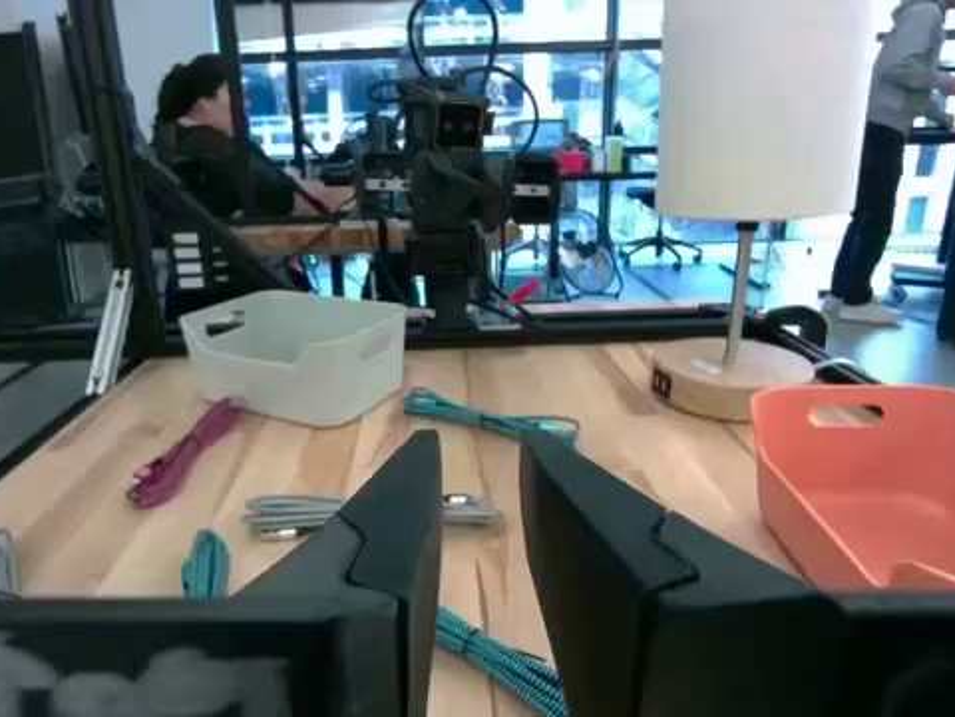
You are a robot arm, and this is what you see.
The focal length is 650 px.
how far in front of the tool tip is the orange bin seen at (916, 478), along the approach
0.264 m.
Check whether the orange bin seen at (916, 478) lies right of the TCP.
Yes.
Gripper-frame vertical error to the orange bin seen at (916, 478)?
Down: 0.165 m.
